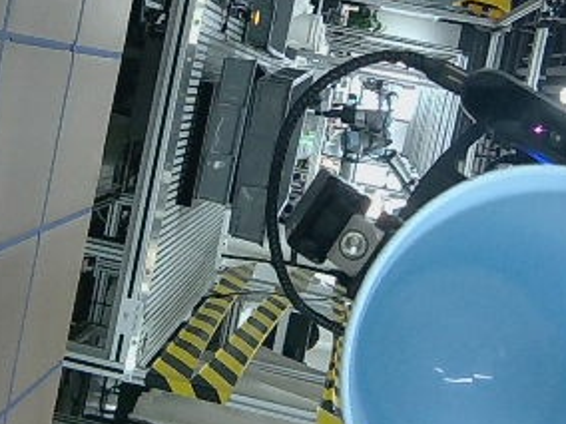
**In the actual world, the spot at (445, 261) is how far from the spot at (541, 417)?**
2.2 inches

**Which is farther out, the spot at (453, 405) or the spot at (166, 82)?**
the spot at (166, 82)

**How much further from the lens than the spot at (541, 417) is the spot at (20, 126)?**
28.8 inches

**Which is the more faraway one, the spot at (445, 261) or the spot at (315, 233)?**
the spot at (315, 233)

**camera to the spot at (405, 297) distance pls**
11.6 inches

